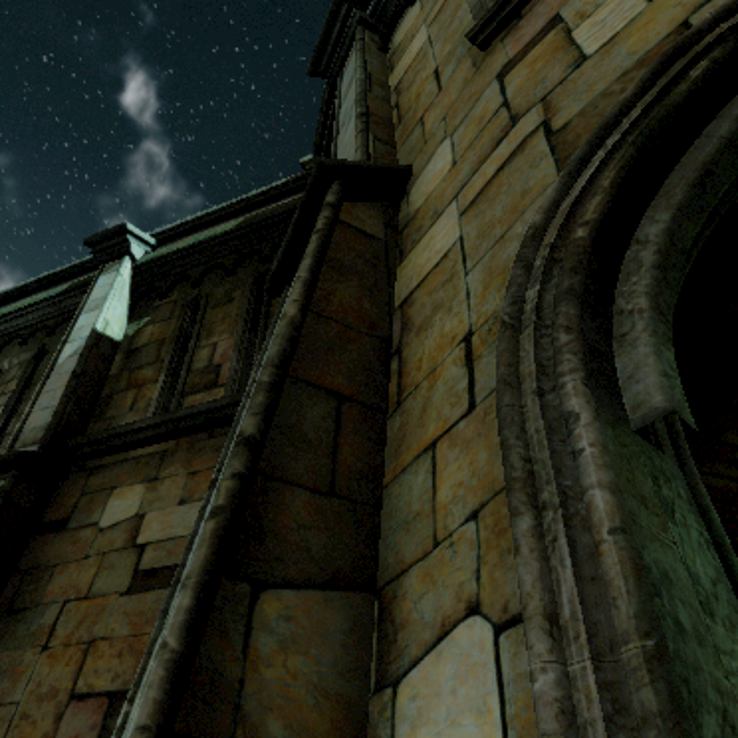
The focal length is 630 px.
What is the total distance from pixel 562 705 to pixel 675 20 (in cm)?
271

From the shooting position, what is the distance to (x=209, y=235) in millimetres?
8963

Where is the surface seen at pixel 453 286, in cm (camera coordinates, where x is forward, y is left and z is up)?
(310, -37, 36)

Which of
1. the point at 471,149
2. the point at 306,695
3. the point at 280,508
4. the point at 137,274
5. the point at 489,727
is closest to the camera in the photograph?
the point at 489,727

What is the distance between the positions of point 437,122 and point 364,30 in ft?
10.8

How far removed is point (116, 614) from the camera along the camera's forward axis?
4580 mm

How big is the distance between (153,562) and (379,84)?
15.9 ft

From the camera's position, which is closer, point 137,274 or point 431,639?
point 431,639

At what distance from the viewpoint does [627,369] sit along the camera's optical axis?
2.16 metres

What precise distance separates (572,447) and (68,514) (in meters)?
5.53

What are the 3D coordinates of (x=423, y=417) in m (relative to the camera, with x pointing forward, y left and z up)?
(2.65, -0.21, -0.21)

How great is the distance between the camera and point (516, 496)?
168cm

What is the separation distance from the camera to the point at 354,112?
602 centimetres

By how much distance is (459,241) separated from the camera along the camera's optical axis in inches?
131

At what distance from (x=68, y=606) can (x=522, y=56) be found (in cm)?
504

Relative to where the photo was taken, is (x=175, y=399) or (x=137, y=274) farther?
(x=137, y=274)

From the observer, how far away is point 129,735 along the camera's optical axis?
145 cm

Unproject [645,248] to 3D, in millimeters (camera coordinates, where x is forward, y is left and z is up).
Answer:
(2420, -929, 392)

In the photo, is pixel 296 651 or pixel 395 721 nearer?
pixel 395 721

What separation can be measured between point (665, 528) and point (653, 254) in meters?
1.05

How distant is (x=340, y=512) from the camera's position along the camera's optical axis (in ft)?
7.94

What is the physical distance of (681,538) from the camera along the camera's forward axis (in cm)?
175

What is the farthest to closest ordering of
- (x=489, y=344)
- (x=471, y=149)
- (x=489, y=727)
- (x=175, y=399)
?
(x=175, y=399) > (x=471, y=149) > (x=489, y=344) > (x=489, y=727)
